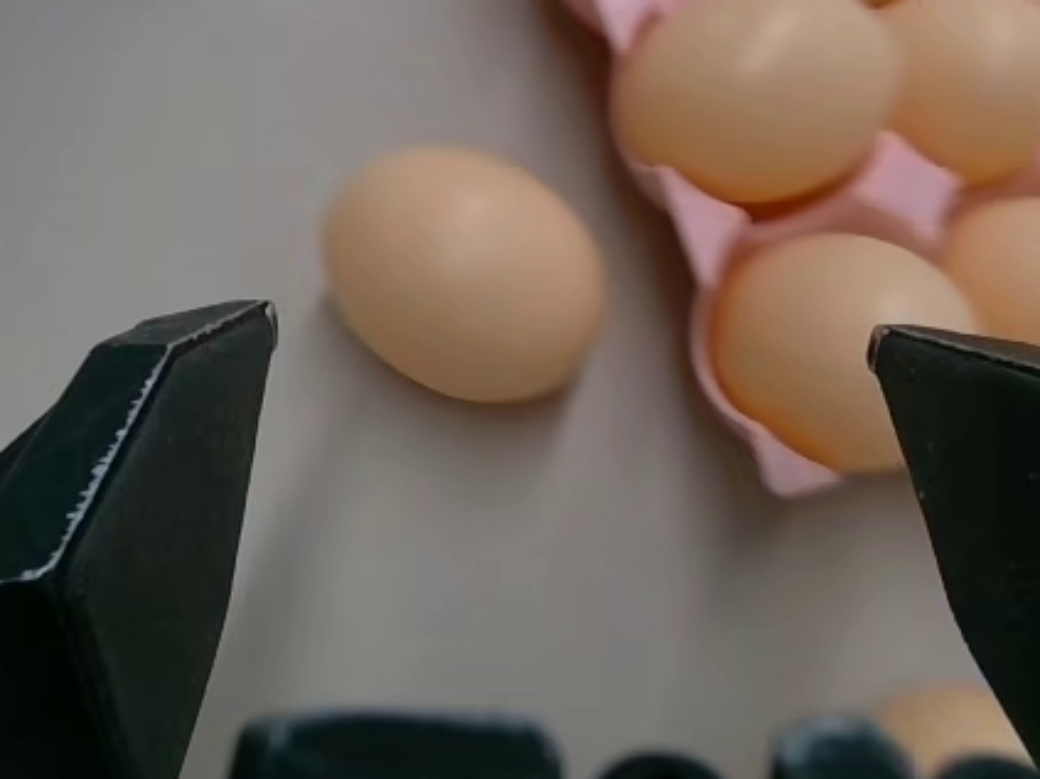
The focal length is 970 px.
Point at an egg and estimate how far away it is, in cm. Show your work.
Position in the image: (463, 274)
Endpoints: (350, 182), (579, 365)
Apparent span = √((579 − 350)² + (365 − 182)²) = 293 px
Actual span ≈ 4.9 cm
Distance from the camera = focal length × actual span / apparent span = 970 × 4.9 / 293 = 16.2 cm
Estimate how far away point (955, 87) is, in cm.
17.9
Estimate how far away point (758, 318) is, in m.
0.162
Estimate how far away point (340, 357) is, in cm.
16.9
